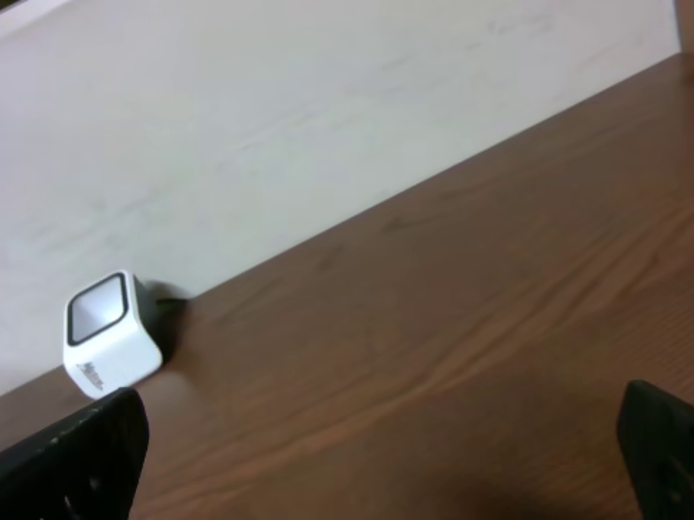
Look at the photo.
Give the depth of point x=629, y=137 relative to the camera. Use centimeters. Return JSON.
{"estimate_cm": 47.5}

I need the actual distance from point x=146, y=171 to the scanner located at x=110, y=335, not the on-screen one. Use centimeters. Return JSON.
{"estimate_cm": 19.6}

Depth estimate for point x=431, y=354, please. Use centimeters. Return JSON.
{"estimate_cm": 34.7}

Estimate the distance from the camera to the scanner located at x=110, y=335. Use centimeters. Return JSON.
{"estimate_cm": 49.4}

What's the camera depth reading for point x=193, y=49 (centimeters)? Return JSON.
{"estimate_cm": 52.3}

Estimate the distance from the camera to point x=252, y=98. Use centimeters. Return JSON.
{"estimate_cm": 54.9}

